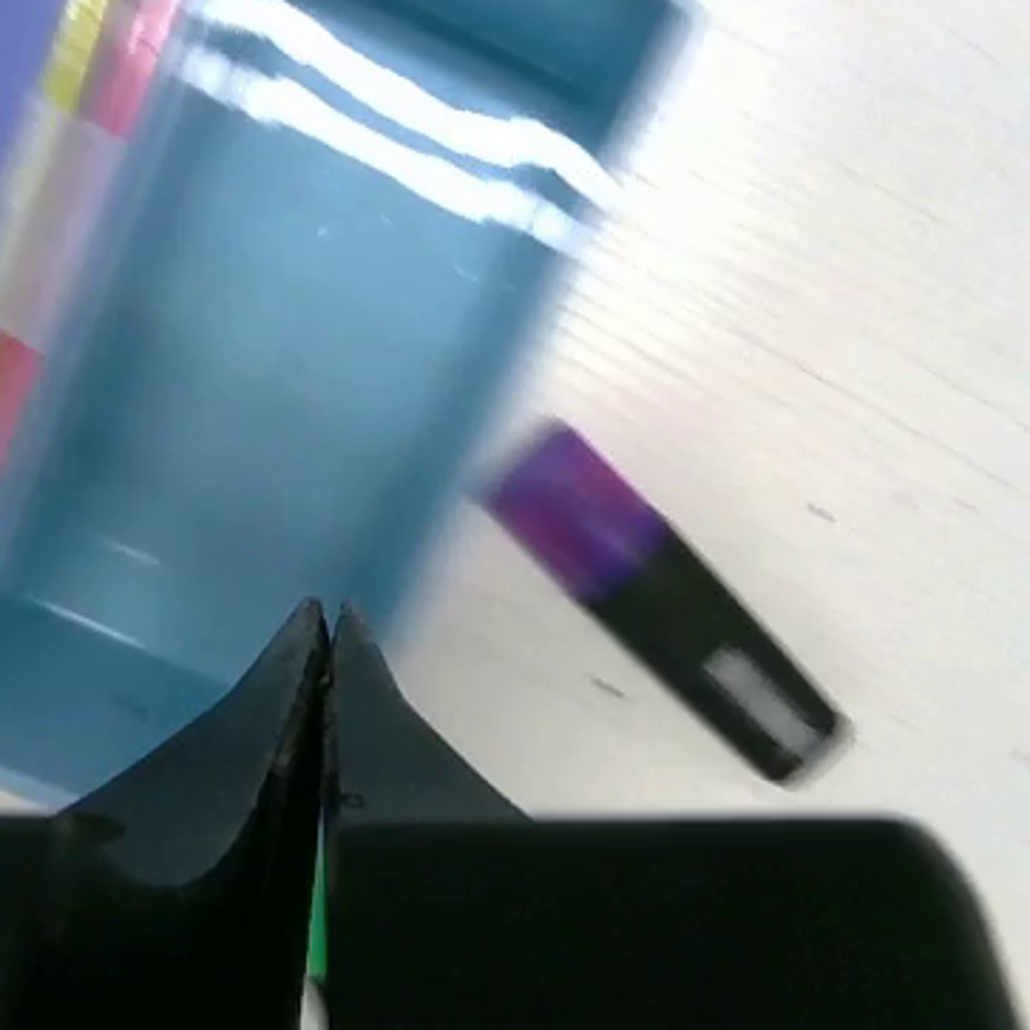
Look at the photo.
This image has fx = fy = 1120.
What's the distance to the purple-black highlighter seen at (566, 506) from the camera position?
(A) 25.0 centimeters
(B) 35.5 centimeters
A
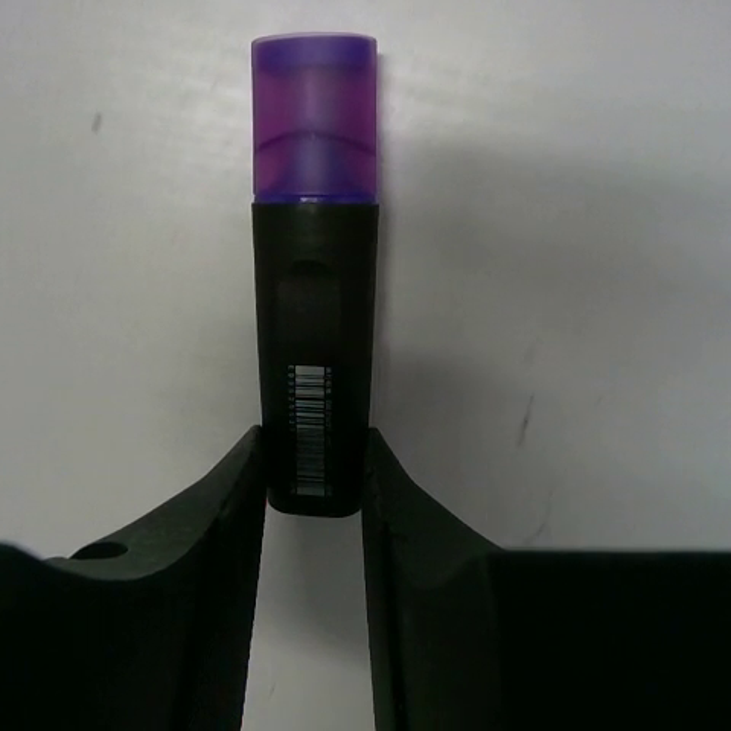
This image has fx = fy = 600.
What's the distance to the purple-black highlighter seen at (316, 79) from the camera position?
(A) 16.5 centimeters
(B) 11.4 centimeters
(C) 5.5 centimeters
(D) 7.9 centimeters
B
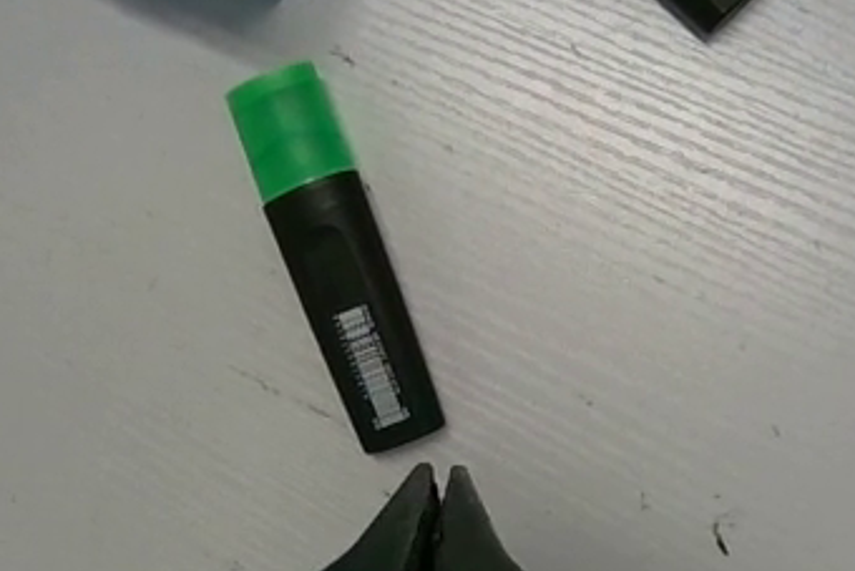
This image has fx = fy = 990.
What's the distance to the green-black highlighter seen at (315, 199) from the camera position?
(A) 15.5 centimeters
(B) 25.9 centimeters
B
